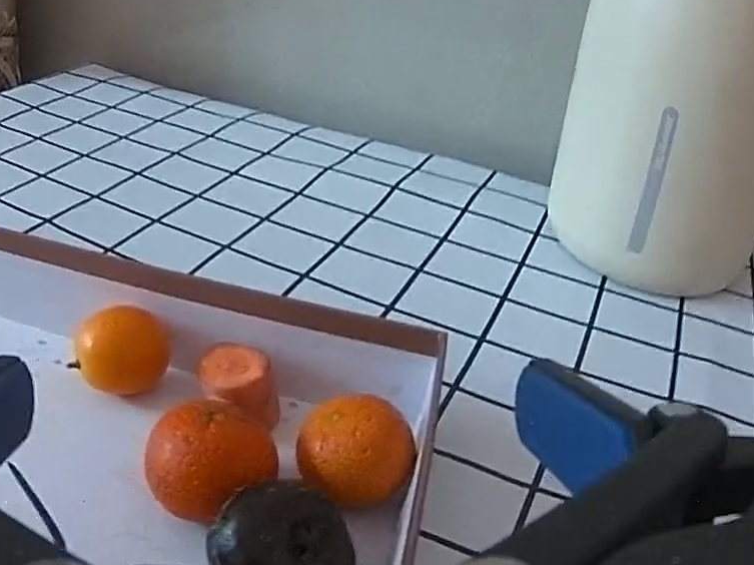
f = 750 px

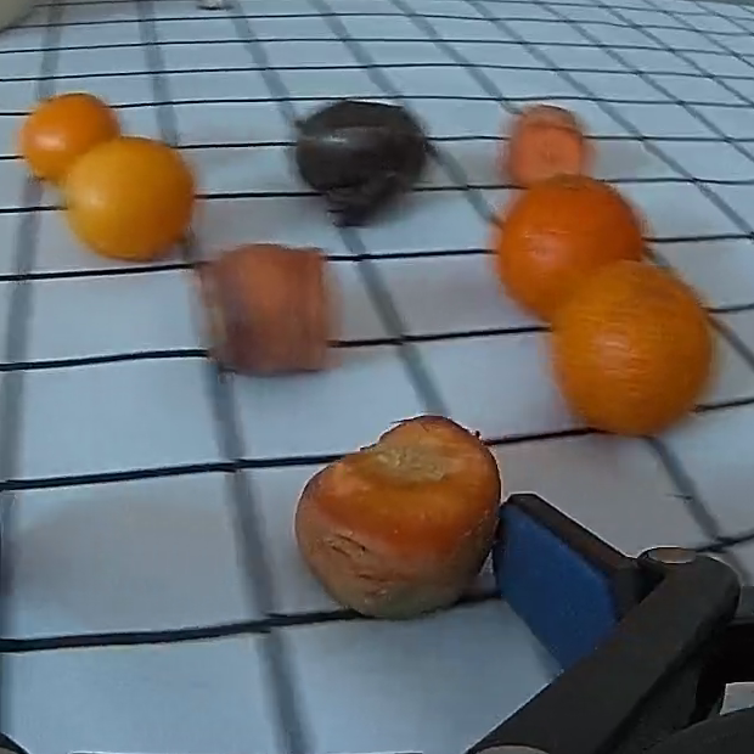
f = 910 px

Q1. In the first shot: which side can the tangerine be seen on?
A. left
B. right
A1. A

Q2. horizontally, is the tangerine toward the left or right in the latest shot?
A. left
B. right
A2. B

